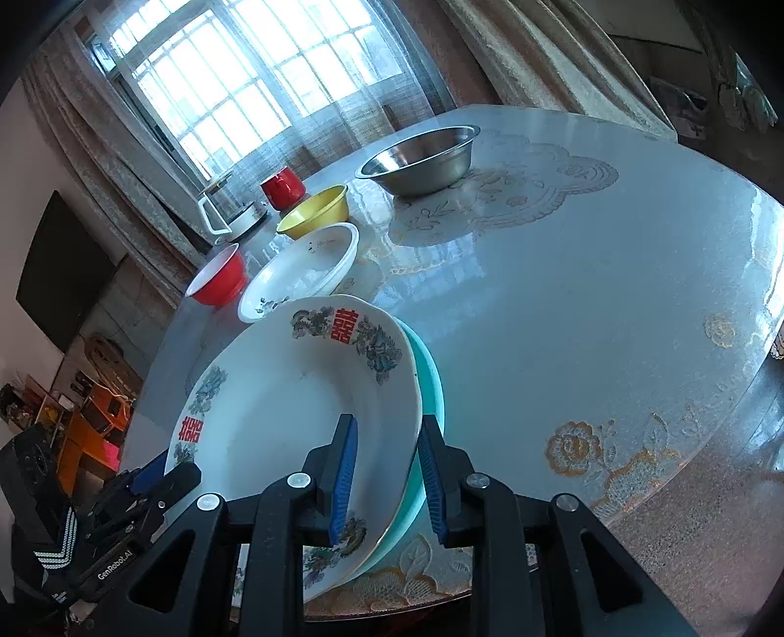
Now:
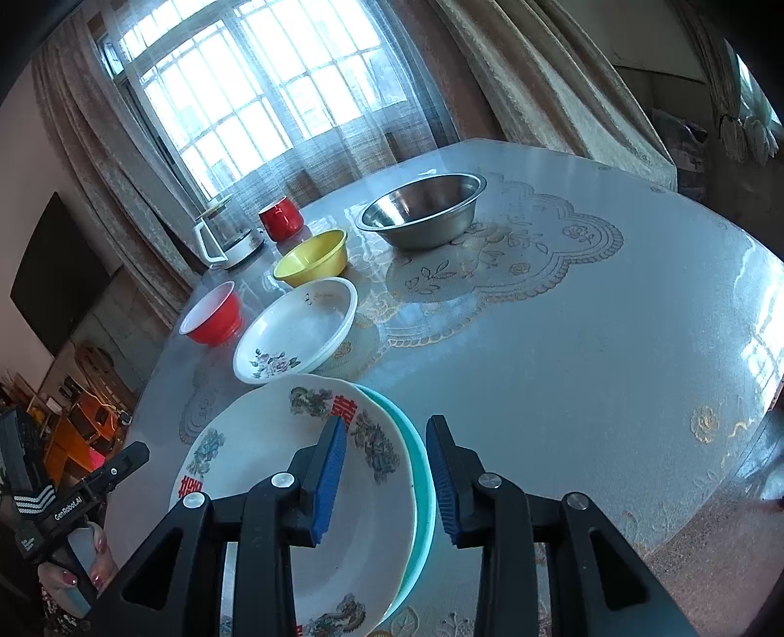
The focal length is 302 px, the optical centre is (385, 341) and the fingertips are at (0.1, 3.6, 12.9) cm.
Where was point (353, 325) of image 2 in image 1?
[355, 262]
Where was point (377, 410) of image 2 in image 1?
[377, 312]
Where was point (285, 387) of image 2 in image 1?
[287, 313]
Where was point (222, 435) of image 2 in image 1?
[224, 372]
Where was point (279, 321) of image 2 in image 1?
[283, 271]
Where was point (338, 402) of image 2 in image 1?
[340, 315]
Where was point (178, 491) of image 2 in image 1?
[178, 433]
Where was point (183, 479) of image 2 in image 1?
[184, 420]
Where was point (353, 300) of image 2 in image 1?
[354, 238]
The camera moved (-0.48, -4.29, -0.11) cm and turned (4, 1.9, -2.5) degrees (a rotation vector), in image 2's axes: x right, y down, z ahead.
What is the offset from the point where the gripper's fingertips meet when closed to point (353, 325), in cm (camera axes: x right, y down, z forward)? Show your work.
Same point in image 1: (355, 262)
Lens distortion: small
Without the rotation = (355, 262) rotated by (-4, -1.9, 2.5) degrees = (348, 282)
Disparity in y = 282 - 325 = -43 px
Pixels from centre = 282 - 341 = -59 px
Depth = (focal length · move down - pixels from centre · move ahead) / disparity = (302 · (-4.29) - (-59) · (-0.11)) / (-43) = (-1295.58 - 6.49) / (-43) = -1302.07 / (-43) = 30.3 cm
Right of the camera = (x - centre x) · depth / focal length = (353 - 385) · 30.3 / 302 = -3.2 cm
Down from the camera = (y - centre y) · depth / focal length = (325 - 341) · 30.3 / 302 = -1.6 cm
Offset = (right, down, depth) - fingertips = (-3.2, -1.6, 30.3) - (0.1, 3.6, 12.9) = (-3.3, -5.2, 17.4) cm
Would closing now pinch that exact spot? no
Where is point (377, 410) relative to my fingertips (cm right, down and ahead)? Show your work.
Same point in image 1: (377, 312)
Lens distortion: small
Without the rotation = (377, 312) rotated by (-4, -1.9, 2.5) degrees = (368, 333)
Disparity in y = 333 - 410 = -77 px
Pixels from centre = 333 - 341 = -8 px
Depth = (focal length · move down - pixels from centre · move ahead) / disparity = (302 · (-4.29) - (-8) · (-0.11)) / (-77) = (-1295.58 - 0.88) / (-77) = -1296.46 / (-77) = 16.8 cm
Right of the camera = (x - centre x) · depth / focal length = (377 - 385) · 16.8 / 302 = -0.4 cm
Down from the camera = (y - centre y) · depth / focal length = (410 - 341) · 16.8 / 302 = 3.8 cm
Offset = (right, down, depth) - fingertips = (-0.4, 3.8, 16.8) - (0.1, 3.6, 12.9) = (-0.5, 0.2, 3.9) cm
Would closing now pinch that exact spot? no
